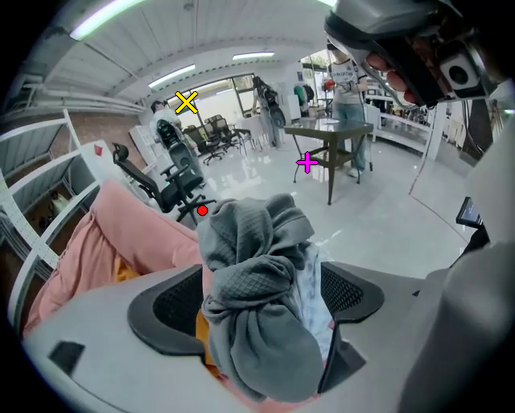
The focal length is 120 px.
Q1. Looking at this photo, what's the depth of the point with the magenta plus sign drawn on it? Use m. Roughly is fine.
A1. Around 1.8 m.

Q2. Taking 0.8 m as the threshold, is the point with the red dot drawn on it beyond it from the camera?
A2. yep

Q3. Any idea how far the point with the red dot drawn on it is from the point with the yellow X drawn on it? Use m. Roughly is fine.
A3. It comes to 4.6 m.

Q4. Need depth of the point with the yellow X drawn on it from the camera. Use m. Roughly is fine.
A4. I'd say 3.2 m.

